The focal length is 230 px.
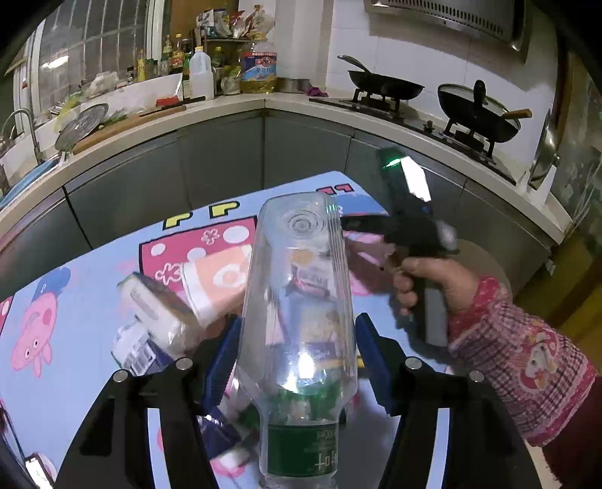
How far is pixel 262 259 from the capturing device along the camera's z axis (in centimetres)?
13.0

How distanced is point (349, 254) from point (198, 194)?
643 mm

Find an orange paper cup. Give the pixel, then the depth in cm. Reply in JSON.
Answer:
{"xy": [218, 282], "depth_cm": 21.1}

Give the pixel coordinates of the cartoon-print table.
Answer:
(87,271)

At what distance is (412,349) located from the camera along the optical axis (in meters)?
0.246

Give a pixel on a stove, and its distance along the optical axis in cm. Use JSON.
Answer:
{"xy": [467, 137], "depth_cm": 56.9}

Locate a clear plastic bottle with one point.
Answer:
(297, 301)

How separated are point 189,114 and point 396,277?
2.328ft

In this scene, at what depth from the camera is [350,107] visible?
651mm

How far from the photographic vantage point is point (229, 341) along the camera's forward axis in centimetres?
9.3

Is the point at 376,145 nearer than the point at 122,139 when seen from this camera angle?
No

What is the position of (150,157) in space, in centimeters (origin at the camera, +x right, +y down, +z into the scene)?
(-43.2, -29.8, 53.3)

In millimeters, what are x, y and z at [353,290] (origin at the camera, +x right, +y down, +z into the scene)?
(75, 43, 300)

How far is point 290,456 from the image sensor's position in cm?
7.1

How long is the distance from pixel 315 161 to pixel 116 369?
32.11 inches

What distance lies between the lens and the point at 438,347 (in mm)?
245

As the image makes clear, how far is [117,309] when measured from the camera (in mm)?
242

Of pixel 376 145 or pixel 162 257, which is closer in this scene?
pixel 162 257

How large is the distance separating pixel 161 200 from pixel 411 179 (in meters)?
0.716

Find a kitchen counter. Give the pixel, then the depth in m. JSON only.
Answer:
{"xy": [226, 109], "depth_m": 0.644}

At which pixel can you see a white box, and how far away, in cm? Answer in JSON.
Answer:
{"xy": [154, 312], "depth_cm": 18.4}

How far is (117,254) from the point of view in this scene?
30.5 centimetres

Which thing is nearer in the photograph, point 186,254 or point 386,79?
point 186,254
